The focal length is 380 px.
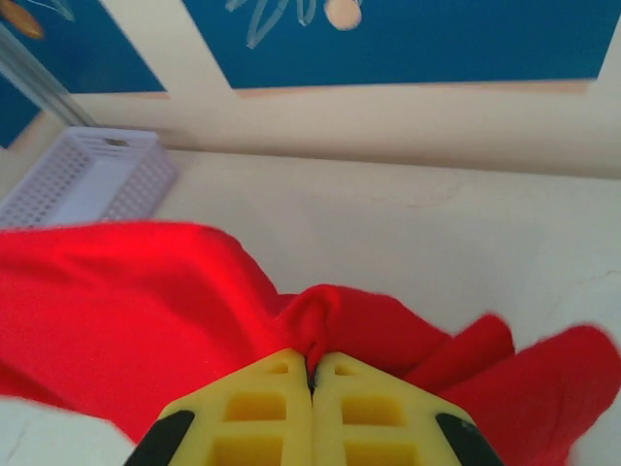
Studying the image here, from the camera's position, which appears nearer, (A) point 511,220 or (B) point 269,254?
(A) point 511,220

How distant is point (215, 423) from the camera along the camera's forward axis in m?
0.060

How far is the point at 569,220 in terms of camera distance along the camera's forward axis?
0.410m

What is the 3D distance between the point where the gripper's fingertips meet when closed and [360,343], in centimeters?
1.3

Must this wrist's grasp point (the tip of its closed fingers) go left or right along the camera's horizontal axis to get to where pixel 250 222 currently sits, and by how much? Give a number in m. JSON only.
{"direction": "left", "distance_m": 0.085}

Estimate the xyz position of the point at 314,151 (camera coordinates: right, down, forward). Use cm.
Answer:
(0.9, -12.3, 57.9)

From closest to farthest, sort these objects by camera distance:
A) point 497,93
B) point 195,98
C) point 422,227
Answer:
point 497,93 → point 422,227 → point 195,98

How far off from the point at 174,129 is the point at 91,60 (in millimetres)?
154

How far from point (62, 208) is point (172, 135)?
26.1cm

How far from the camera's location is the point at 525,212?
43.1 centimetres

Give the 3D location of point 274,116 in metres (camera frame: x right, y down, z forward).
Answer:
(-0.049, -0.166, 0.540)

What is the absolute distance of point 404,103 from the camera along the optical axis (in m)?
0.442

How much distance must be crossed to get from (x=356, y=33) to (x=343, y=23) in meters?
0.017

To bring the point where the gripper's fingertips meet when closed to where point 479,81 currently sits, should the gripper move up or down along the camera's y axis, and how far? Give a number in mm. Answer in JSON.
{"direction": "up", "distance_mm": 188}

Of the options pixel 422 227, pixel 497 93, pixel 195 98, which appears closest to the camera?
pixel 497 93

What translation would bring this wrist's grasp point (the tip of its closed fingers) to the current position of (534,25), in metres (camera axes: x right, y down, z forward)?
(0.192, -0.211, 0.229)

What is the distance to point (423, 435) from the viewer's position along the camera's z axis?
0.189 ft

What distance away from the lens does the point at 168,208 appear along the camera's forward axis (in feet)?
2.066

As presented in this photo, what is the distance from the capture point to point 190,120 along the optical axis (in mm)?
623

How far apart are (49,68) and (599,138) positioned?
2.625 feet

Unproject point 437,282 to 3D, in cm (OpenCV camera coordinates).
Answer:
(14.2, 5.5, 42.0)

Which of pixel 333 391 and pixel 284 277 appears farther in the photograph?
pixel 284 277

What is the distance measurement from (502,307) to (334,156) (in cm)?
31.0

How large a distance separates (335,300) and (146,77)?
591mm

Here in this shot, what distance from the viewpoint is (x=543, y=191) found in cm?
43.7

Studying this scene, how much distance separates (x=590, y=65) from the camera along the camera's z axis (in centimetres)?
33.5

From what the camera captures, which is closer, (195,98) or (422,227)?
(422,227)
